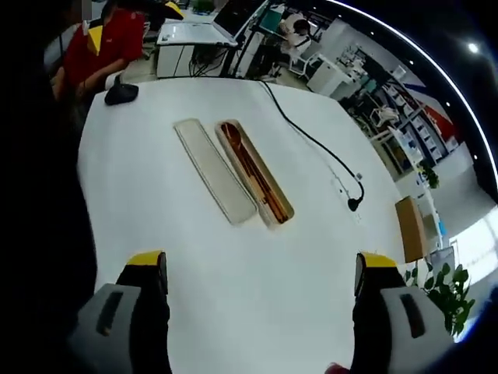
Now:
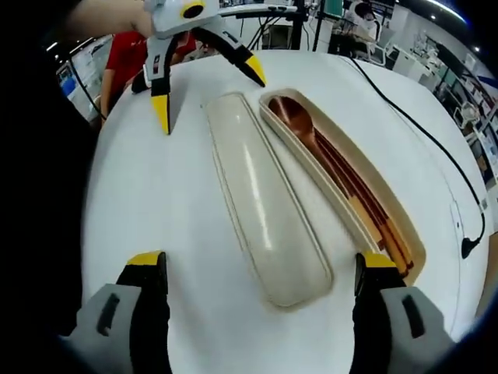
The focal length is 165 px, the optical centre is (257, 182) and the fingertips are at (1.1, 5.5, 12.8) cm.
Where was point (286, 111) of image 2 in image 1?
[229, 132]
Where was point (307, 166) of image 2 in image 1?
[233, 161]
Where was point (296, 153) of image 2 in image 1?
[229, 155]
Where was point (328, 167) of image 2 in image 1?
[243, 162]
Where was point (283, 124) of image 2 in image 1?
[227, 140]
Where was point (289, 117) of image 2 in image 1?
[230, 135]
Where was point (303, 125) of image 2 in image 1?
[236, 140]
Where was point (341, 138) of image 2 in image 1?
[252, 147]
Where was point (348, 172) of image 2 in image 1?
[251, 163]
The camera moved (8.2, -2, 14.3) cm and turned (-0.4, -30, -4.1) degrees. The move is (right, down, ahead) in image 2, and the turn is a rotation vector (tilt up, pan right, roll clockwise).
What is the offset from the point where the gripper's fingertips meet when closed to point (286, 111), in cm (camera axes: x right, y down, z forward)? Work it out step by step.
In image 1: (229, 132)
Lens distortion: too large to triangulate
Estimated depth ≈ 16.0 cm
Right of the camera ≈ 3.1 cm
Down from the camera ≈ -7.4 cm
From the fingertips = (right, down, depth) - fingertips = (3.1, -7.4, 16.0) - (1.1, 5.5, 12.8) = (2.0, -12.9, 3.2) cm
Between the fingers? no
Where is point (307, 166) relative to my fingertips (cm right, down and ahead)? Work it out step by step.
In image 1: (233, 161)
Lens distortion: too large to triangulate
Estimated depth ≈ 14.0 cm
Right of the camera ≈ 4.4 cm
Down from the camera ≈ -1.4 cm
From the fingertips = (right, down, depth) - fingertips = (4.4, -1.4, 14.0) - (1.1, 5.5, 12.8) = (3.3, -6.9, 1.2) cm
Between the fingers? no
